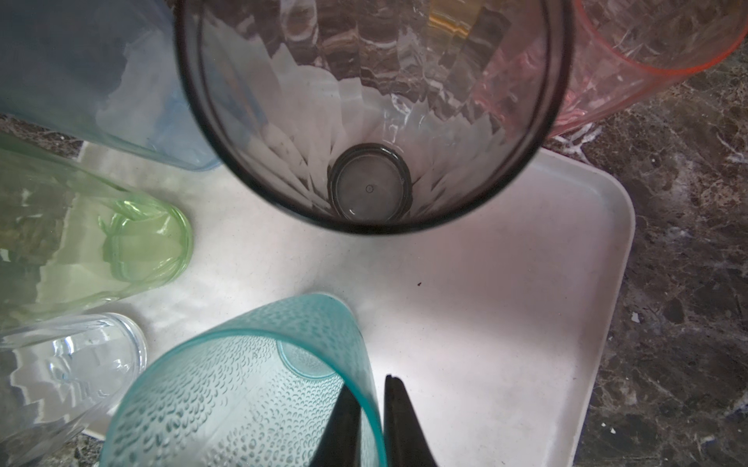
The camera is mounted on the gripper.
Determine the axial distance between the fingertips and the tray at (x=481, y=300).
Answer: 9.1cm.
Which way should the end effector shift to line up with the tray, left or right?
Answer: Right.
